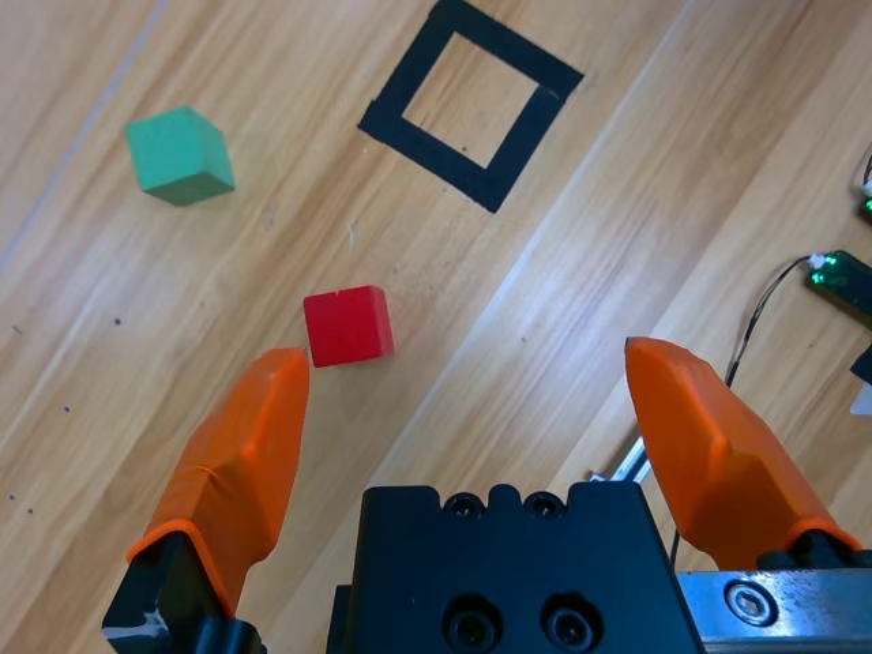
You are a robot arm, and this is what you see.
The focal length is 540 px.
Would the green cube seen at [177, 149] make it through a 4.2 in-wide passage?
[a] Yes
[b] No
-> [a]
How far apart, point to point, are the small matte red cube seen at [346, 320] and the green cube seen at [177, 149]?
[a] 2.7 in
[b] 5.4 in
-> [b]
